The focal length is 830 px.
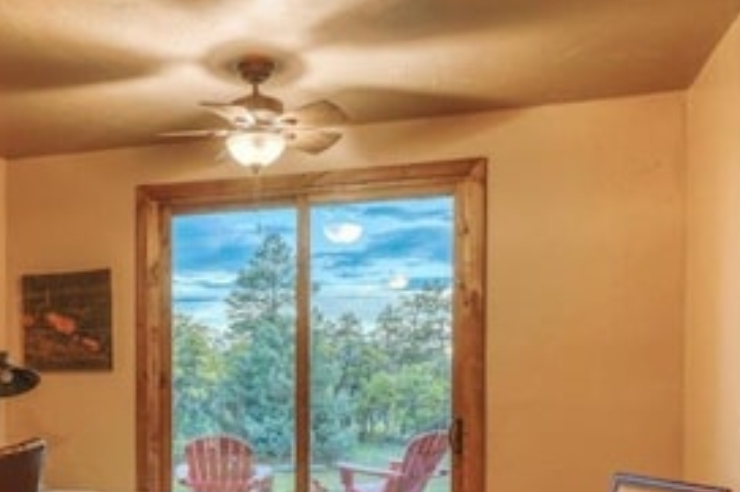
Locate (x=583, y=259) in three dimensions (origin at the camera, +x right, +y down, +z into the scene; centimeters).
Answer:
(96, 9, 427)

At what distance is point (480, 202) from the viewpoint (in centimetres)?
436

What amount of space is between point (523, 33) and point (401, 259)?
1.38 metres

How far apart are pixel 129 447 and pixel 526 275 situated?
225 cm

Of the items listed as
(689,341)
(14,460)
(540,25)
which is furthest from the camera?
(689,341)

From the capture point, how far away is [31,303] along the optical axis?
4543 mm

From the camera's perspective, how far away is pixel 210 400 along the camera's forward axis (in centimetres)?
447

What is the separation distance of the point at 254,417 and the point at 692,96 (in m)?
2.52

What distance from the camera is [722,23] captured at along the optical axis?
3.51 m

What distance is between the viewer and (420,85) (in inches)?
155

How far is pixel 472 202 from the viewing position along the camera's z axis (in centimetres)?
437

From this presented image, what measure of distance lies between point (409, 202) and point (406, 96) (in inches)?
24.8

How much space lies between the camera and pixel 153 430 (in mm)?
4361

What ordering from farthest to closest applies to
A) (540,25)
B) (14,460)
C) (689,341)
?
(689,341)
(540,25)
(14,460)

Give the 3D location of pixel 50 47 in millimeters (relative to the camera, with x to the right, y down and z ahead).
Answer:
(-1242, -780, 3152)

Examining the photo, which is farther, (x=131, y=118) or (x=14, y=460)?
(x=131, y=118)

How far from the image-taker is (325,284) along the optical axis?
14.8ft

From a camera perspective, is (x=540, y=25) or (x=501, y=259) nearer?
(x=540, y=25)

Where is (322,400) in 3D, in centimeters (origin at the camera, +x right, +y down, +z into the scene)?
(-26, 83, 440)

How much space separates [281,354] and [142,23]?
205cm

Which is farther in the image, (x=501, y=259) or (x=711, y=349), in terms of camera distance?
(x=501, y=259)

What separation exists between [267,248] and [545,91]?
60.5 inches

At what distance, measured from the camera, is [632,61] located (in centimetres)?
385
